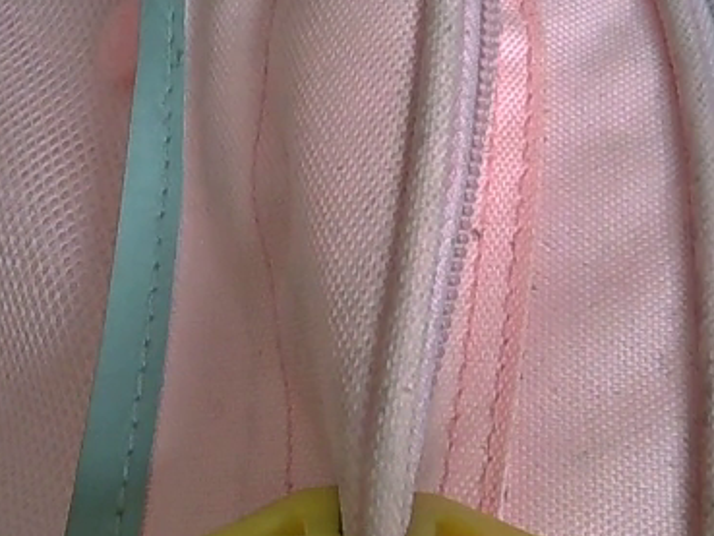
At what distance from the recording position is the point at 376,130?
92mm

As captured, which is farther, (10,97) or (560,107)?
(10,97)

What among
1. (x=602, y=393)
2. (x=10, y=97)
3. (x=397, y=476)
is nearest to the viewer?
(x=397, y=476)

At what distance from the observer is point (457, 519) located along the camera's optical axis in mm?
83

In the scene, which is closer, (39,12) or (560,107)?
(560,107)

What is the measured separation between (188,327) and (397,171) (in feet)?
0.136

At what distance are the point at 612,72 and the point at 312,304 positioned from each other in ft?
0.190

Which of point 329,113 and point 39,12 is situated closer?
point 329,113

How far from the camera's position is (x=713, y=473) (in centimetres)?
9.6

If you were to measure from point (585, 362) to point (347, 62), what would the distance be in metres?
0.051

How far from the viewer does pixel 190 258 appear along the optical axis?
11.2 cm

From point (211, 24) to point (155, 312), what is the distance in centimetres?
4.4

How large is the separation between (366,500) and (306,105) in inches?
1.92

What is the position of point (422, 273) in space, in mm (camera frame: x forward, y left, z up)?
(86, -7, -1)

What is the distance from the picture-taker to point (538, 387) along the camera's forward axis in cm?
10.3

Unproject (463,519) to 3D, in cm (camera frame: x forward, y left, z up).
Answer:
(8.3, -1.2, -2.7)

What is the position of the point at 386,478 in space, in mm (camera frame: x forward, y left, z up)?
(80, -3, -22)

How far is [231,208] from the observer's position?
0.110 metres

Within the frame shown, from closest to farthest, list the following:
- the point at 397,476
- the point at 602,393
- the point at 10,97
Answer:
the point at 397,476 < the point at 602,393 < the point at 10,97

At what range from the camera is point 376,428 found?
3.21 inches

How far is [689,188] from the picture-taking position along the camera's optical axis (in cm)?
10.7

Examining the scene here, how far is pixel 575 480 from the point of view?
9.9 cm

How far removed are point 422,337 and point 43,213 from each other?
7.3cm
